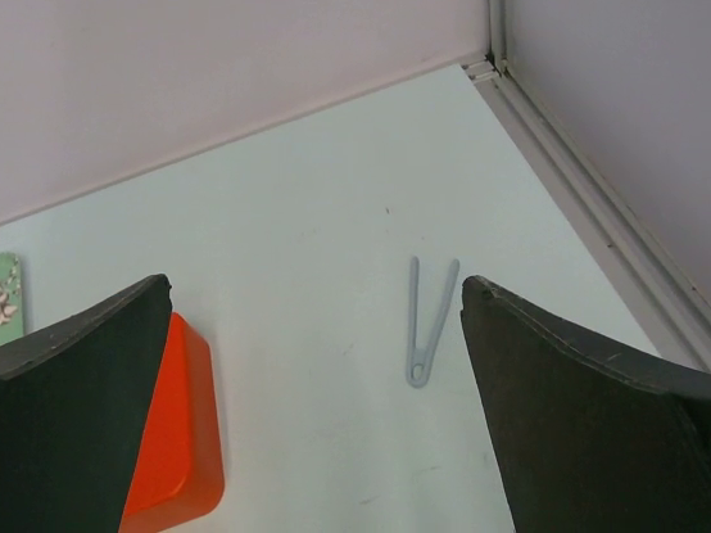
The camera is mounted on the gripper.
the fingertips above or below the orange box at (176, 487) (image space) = Above
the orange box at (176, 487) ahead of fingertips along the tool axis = 0.3 in
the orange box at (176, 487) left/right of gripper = Left
